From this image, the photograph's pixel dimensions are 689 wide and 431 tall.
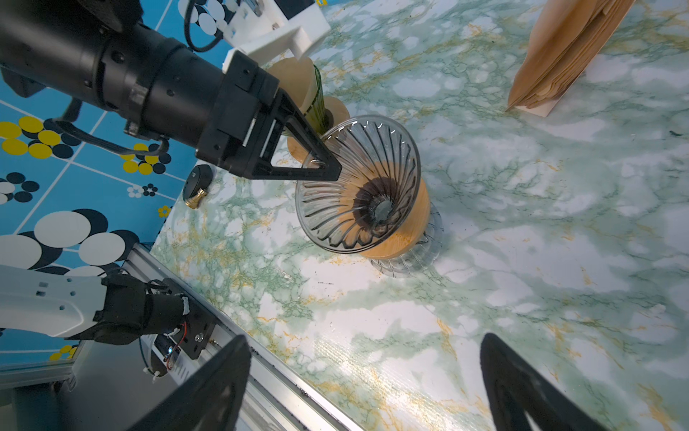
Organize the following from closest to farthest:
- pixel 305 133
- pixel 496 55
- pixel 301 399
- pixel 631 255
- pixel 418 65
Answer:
1. pixel 305 133
2. pixel 631 255
3. pixel 301 399
4. pixel 496 55
5. pixel 418 65

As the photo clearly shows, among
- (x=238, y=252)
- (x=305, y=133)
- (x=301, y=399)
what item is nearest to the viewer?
(x=305, y=133)

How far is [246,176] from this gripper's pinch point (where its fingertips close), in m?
0.139

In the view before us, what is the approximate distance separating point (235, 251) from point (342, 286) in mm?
252

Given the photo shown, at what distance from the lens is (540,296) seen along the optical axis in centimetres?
25.4

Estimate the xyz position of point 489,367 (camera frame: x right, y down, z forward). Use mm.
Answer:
(44, 53, 86)

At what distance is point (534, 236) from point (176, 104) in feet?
1.139

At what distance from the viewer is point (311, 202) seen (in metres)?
0.214

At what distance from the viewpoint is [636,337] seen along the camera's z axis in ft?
0.710

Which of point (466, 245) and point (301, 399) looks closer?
point (466, 245)

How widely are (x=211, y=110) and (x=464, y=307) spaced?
0.300 metres

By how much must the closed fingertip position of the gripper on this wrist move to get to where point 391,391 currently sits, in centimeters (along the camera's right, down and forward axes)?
(3.2, 15.1, 18.9)

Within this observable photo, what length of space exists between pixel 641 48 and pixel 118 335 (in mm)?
806

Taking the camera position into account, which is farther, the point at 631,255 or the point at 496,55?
the point at 496,55

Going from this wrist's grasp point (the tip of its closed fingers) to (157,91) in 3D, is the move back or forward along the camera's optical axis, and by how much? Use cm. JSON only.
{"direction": "forward", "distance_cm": 5.3}

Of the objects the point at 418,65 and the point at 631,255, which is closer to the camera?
the point at 631,255

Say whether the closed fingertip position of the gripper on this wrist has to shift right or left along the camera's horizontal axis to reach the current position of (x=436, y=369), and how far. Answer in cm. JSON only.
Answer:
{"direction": "right", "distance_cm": 8.2}

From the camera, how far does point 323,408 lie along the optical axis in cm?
30.9

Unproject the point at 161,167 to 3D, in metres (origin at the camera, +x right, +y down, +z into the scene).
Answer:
(-0.551, -0.106, 0.648)

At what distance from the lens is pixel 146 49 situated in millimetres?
148

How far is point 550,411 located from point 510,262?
246mm

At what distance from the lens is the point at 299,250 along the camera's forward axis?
15.98 inches

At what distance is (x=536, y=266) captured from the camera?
10.41 inches

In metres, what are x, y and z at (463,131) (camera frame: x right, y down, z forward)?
(0.144, -0.107, 0.352)

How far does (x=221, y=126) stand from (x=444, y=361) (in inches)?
11.92

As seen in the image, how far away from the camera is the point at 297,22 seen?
19.0 centimetres

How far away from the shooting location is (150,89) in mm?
145
